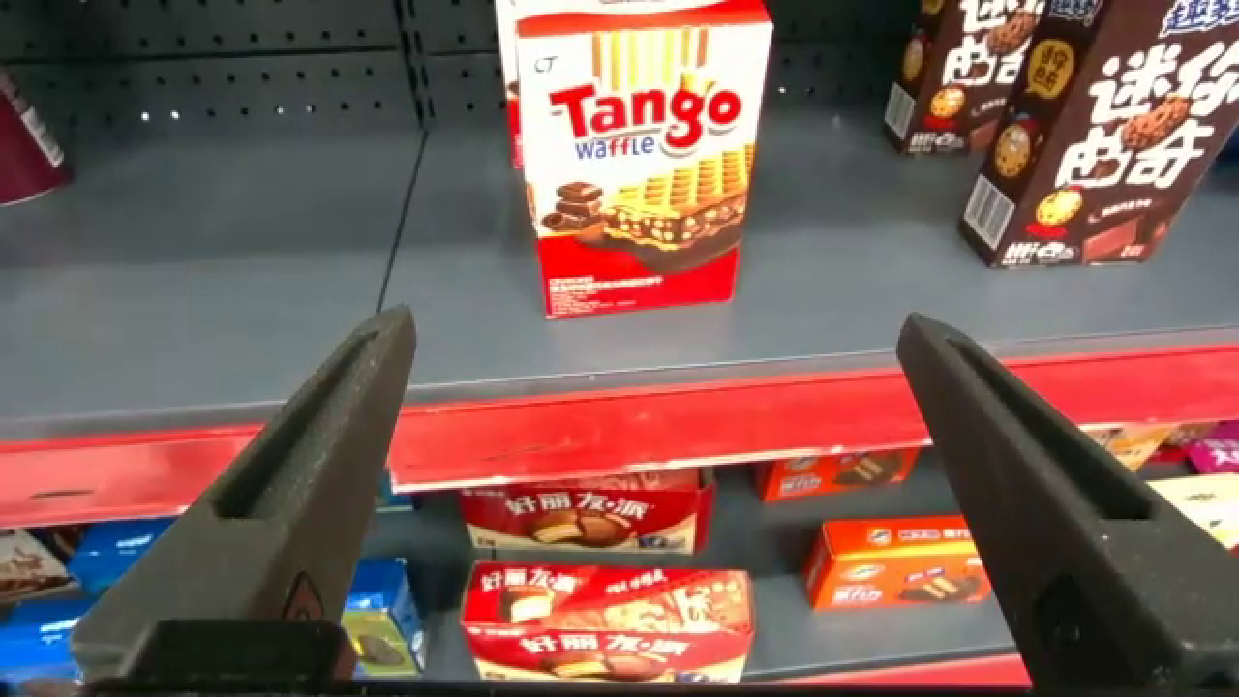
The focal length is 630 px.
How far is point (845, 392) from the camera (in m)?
0.292
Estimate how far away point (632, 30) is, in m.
0.232
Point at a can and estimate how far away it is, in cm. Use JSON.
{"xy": [31, 155], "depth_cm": 38.7}
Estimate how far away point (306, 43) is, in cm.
43.0
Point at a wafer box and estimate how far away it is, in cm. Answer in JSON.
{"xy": [643, 68], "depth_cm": 24.1}
